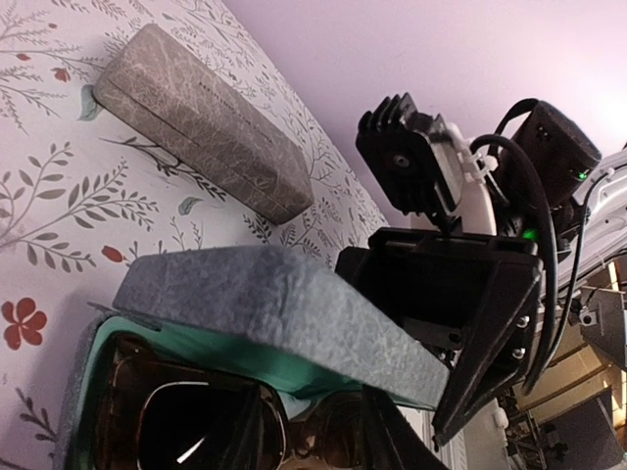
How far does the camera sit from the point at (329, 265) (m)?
I'd estimate 0.282m.

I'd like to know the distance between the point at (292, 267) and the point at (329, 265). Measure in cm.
23.6cm or so.

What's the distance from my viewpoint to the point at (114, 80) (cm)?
Roughly 13.5cm from the viewpoint.

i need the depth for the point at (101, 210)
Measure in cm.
Depth: 12.1cm.

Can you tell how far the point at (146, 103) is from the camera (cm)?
I'd say 15.0cm.

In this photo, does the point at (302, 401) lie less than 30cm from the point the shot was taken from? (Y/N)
Y.

